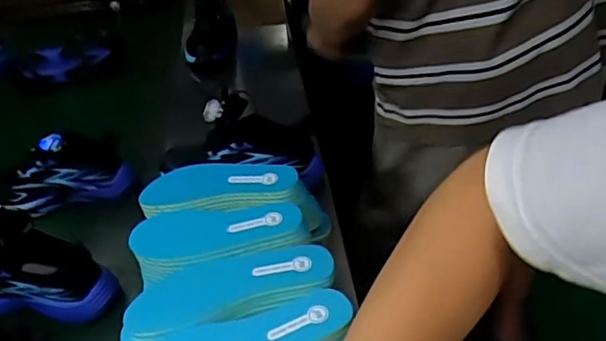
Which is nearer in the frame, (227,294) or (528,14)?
(227,294)

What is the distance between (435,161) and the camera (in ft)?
3.058

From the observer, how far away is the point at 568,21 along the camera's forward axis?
2.533ft

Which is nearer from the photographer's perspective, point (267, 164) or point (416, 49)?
point (267, 164)

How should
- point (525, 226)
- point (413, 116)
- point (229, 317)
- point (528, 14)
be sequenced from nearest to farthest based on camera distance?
point (525, 226)
point (229, 317)
point (528, 14)
point (413, 116)

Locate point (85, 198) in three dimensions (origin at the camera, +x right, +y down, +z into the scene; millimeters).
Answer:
(-313, 40, 802)

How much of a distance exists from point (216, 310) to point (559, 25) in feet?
1.979

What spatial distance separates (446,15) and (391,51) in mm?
109

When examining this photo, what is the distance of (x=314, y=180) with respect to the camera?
2.359ft

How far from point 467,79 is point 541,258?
0.558 meters

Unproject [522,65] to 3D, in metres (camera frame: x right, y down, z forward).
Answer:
(0.320, -0.153, 0.792)

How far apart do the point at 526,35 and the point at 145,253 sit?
584 millimetres

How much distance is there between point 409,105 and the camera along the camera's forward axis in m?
0.900

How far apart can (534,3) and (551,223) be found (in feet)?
1.903

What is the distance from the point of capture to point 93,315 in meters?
0.647

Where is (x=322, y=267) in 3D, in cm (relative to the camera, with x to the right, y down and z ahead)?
(2.0, 10.1, 57.6)

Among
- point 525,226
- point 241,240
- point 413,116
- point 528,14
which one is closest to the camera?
point 525,226

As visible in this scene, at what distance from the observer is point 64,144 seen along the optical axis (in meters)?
0.781

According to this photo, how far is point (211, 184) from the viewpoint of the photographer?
0.666m

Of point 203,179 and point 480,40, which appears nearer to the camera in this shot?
point 203,179

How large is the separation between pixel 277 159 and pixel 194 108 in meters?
0.432

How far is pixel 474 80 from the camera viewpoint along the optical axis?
2.641 feet

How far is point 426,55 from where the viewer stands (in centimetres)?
81.9
